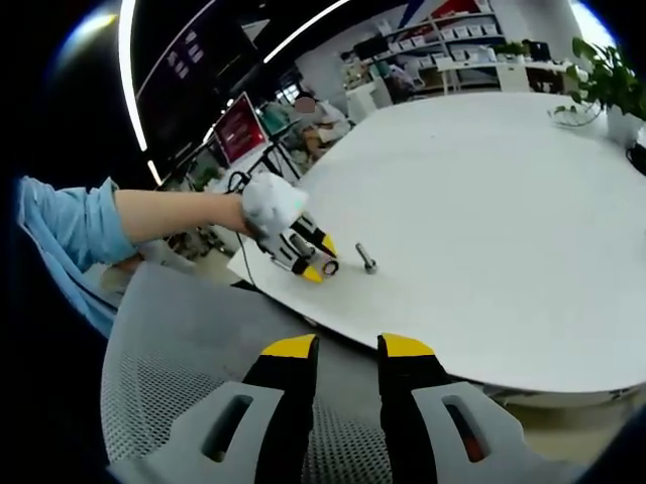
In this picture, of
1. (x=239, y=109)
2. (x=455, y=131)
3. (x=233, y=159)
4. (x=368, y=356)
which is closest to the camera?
(x=368, y=356)

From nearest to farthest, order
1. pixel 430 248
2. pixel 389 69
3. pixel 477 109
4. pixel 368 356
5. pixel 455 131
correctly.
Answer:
pixel 368 356 → pixel 430 248 → pixel 455 131 → pixel 477 109 → pixel 389 69

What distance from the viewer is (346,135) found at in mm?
964

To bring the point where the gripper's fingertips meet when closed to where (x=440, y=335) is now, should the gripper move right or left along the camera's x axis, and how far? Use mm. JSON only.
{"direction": "right", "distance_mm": 110}

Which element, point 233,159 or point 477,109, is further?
point 233,159

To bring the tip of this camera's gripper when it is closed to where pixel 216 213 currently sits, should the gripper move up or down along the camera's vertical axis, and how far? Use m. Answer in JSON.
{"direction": "up", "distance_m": 0.097}

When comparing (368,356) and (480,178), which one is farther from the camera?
(480,178)

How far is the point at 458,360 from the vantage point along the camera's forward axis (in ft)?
0.597

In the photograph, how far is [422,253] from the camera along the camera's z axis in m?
0.310

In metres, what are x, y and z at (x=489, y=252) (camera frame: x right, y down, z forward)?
(0.214, 0.016, 0.248)

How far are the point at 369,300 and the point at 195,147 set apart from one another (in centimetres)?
547.5

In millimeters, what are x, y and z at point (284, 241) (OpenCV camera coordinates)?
(-81, 0, 314)

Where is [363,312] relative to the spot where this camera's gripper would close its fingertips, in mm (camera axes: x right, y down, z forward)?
(25, 45, 164)

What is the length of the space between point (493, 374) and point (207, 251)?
4.061 meters

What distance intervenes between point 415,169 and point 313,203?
29.5cm

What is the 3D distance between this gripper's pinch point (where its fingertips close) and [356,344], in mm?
172

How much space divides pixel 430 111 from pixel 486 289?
0.840 metres

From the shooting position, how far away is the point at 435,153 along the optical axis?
1.585 ft

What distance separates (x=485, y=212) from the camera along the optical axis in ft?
0.965

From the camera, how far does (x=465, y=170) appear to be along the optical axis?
38.4cm

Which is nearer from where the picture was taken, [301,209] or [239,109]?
[301,209]

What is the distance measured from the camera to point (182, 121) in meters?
3.223

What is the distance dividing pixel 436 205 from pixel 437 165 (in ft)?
0.482

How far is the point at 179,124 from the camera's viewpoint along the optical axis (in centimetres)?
323.4

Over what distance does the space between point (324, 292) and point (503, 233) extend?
307 millimetres

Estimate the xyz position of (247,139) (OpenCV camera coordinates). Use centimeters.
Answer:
(-37.5, -42.4, 75.7)

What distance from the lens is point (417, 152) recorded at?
1.733ft
